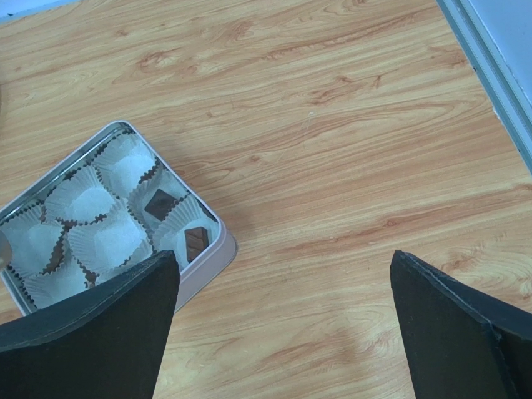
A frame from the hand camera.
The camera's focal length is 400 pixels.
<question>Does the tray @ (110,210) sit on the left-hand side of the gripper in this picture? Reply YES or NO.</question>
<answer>YES</answer>
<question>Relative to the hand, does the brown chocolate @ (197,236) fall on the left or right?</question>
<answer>Left</answer>
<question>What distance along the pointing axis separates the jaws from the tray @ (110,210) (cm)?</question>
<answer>17.9 cm</answer>
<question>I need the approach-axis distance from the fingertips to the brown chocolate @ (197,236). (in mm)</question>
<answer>156 mm</answer>
